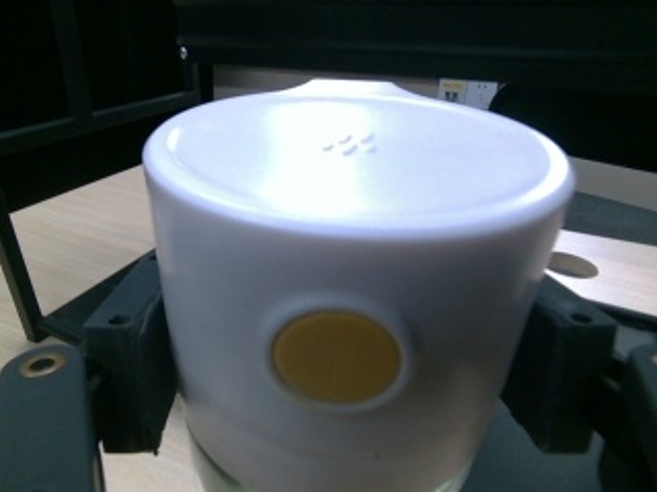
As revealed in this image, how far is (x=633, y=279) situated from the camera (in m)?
0.339

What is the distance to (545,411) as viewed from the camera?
3.07 inches

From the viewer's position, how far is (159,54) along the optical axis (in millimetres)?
1402

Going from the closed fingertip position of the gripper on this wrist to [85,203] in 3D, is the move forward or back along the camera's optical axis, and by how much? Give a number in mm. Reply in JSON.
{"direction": "forward", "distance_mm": 284}

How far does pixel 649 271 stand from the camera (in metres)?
0.352

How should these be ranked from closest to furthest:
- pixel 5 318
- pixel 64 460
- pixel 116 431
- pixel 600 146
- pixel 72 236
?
1. pixel 64 460
2. pixel 116 431
3. pixel 5 318
4. pixel 72 236
5. pixel 600 146

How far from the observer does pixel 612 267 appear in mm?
354

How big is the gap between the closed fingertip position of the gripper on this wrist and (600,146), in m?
0.906

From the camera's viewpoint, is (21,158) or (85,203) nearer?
(85,203)

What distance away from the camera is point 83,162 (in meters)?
1.360

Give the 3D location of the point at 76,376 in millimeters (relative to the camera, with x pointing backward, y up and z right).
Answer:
(-61, -19, -36)

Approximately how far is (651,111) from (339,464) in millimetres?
936

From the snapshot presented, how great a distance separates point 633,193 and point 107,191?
4.795 feet

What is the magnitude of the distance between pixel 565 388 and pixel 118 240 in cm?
33.4

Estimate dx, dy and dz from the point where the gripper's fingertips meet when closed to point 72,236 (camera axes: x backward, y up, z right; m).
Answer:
(-0.225, 0.014, -0.202)

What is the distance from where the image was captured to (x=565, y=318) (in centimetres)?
7.4

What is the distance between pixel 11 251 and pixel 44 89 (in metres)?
1.412

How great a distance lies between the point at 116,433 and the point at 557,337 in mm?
73

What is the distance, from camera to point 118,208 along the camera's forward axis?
396 millimetres

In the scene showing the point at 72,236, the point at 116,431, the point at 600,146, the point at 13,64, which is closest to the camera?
the point at 116,431

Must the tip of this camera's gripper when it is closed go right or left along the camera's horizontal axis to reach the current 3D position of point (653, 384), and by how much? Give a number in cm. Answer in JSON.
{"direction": "right", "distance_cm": 4.5}

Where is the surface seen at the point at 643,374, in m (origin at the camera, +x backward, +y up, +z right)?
(-0.066, -0.018, 0.044)

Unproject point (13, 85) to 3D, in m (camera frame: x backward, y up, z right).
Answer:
(-1.222, 0.474, -0.923)

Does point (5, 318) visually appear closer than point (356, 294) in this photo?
No

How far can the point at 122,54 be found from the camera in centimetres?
138.0

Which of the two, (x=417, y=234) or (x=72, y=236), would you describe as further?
(x=72, y=236)
